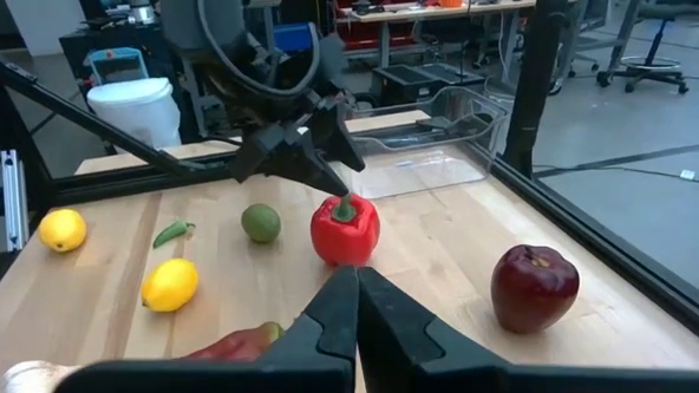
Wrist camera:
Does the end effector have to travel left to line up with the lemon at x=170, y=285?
Yes.
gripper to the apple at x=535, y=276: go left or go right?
Right.
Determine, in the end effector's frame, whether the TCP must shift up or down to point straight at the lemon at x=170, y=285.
Down.
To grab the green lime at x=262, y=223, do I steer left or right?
Left.
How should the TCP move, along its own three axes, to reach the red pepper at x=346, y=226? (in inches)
0.5 in to the right, 4.2 in down and 11.7 in forward.
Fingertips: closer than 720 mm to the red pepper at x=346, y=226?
Yes.
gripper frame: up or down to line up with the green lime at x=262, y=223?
Down.
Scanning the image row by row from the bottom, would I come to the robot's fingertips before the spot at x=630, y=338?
No.
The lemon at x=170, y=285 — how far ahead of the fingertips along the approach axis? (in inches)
10.0 in.
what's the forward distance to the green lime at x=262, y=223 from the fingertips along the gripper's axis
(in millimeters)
366 mm.
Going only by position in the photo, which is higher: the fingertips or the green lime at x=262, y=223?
The green lime at x=262, y=223.
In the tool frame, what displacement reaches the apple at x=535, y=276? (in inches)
6.7 in to the right, 4.4 in down and 7.7 in forward.
